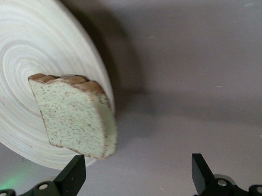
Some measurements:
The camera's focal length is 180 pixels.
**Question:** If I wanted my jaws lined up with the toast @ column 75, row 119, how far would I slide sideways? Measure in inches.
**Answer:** left: 3.4 inches

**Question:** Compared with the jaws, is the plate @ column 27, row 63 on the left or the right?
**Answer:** left

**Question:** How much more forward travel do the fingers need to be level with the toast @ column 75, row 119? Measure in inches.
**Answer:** 2.8 inches

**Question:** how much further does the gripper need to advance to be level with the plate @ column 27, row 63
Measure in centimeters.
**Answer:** 10.4 centimeters

